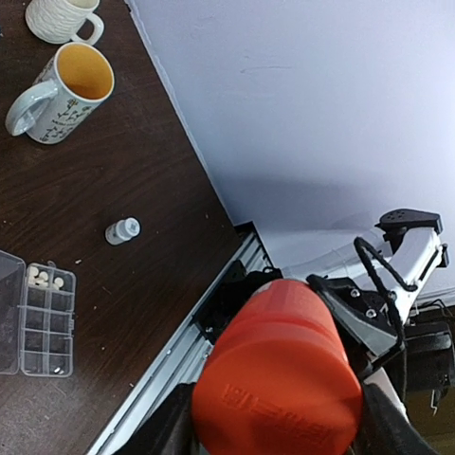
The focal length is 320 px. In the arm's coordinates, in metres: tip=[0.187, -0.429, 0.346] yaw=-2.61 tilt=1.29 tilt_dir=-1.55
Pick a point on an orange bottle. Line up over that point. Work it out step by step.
Orange bottle: pixel (278, 389)
Where the gripper would land: (276, 402)
Gap right in the picture ≈ -0.013 m
Gap up in the picture ≈ 0.003 m
Picture right, in the arm's axes = (cos(yaw), sin(yaw)) = (cos(-2.61), sin(-2.61)) = (-0.862, -0.507)
Picture up, in the arm's axes = (-sin(yaw), cos(yaw)) = (0.507, -0.862)
Move = gap right × picture right + gap up × picture up = -0.013 × (-0.862, -0.507) + 0.003 × (0.507, -0.862) = (0.013, 0.004) m
New position = tip + move = (0.187, -0.429) + (0.013, 0.004) = (0.200, -0.425) m
Distance to move = √(0.013² + 0.004²) = 0.014 m
Lined up to begin with (within 0.02 m)? 0.014 < 0.02, so yes
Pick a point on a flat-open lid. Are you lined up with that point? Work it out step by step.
Flat-open lid: pixel (4, 277)
Where the gripper would land: (276, 402)
Gap right in the picture ≈ -0.037 m
Gap up in the picture ≈ 0.096 m
Picture right, in the arm's axes = (cos(yaw), sin(yaw)) = (cos(-2.61), sin(-2.61)) = (-0.862, -0.507)
Picture up, in the arm's axes = (-sin(yaw), cos(yaw)) = (0.507, -0.862)
Move = gap right × picture right + gap up × picture up = -0.037 × (-0.862, -0.507) + 0.096 × (0.507, -0.862) = (0.081, -0.064) m
New position = tip + move = (0.187, -0.429) + (0.081, -0.064) = (0.268, -0.493) m
Distance to move = √(0.081² + (-0.064)²) = 0.103 m
Lined up (within 0.02 m)? 0.103 ≥ 0.02, so no
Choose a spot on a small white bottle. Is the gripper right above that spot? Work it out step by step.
Small white bottle: pixel (124, 229)
Where the gripper would land: (276, 402)
Gap right in the picture ≈ 0.084 m, after correcting for the viewing angle (in raw pixels, the point is left of the landing spot)
Gap up in the picture ≈ 0.214 m
Picture right, in the arm's axes = (cos(yaw), sin(yaw)) = (cos(-2.61), sin(-2.61)) = (-0.862, -0.507)
Picture up, in the arm's axes = (-sin(yaw), cos(yaw)) = (0.507, -0.862)
Move = gap right × picture right + gap up × picture up = 0.084 × (-0.862, -0.507) + 0.214 × (0.507, -0.862) = (0.036, -0.227) m
New position = tip + move = (0.187, -0.429) + (0.036, -0.227) = (0.223, -0.656) m
Distance to move = √(0.036² + (-0.227)²) = 0.230 m
Lined up (within 0.02 m)? 0.230 ≥ 0.02, so no
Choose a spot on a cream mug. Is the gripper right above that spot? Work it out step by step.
Cream mug: pixel (88, 84)
Where the gripper would land: (276, 402)
Gap right in the picture ≈ -0.068 m
Gap up in the picture ≈ 0.334 m
Picture right, in the arm's axes = (cos(yaw), sin(yaw)) = (cos(-2.61), sin(-2.61)) = (-0.862, -0.507)
Picture up, in the arm's axes = (-sin(yaw), cos(yaw)) = (0.507, -0.862)
Move = gap right × picture right + gap up × picture up = -0.068 × (-0.862, -0.507) + 0.334 × (0.507, -0.862) = (0.228, -0.253) m
New position = tip + move = (0.187, -0.429) + (0.228, -0.253) = (0.415, -0.682) m
Distance to move = √(0.228² + (-0.253)²) = 0.341 m
Lined up (within 0.02 m)? 0.341 ≥ 0.02, so no
